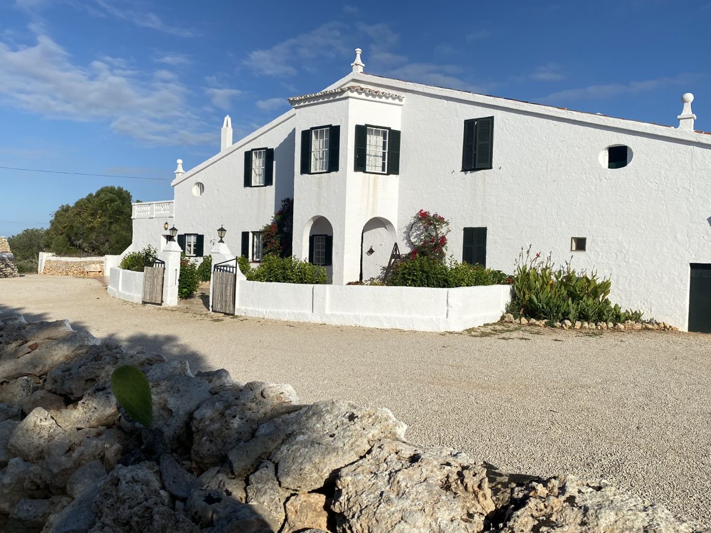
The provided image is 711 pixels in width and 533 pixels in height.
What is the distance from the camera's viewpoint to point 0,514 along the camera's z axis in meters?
3.82

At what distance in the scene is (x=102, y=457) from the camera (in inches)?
154

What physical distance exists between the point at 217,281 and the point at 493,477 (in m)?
12.9

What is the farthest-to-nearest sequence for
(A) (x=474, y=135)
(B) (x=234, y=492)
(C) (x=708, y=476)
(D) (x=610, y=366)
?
1. (A) (x=474, y=135)
2. (D) (x=610, y=366)
3. (C) (x=708, y=476)
4. (B) (x=234, y=492)

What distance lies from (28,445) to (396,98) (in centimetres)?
1557

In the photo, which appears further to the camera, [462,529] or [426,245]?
[426,245]

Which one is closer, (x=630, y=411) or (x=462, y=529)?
(x=462, y=529)

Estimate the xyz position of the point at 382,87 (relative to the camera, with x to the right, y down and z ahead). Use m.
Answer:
(0.90, -6.01, 18.21)

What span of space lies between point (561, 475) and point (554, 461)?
6.88 ft

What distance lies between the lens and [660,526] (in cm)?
227

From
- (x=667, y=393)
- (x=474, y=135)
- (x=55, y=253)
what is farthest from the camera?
(x=55, y=253)

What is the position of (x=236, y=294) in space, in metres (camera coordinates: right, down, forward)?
(-3.17, 0.75, 14.32)

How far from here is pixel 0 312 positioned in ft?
29.7

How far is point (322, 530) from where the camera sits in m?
2.70

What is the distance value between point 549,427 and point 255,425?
340 cm

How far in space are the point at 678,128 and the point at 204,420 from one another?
44.5 feet

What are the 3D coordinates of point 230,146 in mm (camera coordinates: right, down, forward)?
(-5087, -4891, 22002)

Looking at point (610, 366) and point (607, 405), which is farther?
point (610, 366)

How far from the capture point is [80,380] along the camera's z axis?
4922 millimetres

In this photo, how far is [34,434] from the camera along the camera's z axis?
4.18 metres

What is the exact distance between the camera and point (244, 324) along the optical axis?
12975mm

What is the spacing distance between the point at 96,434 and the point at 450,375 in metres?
5.16

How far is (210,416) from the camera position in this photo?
3.74 metres
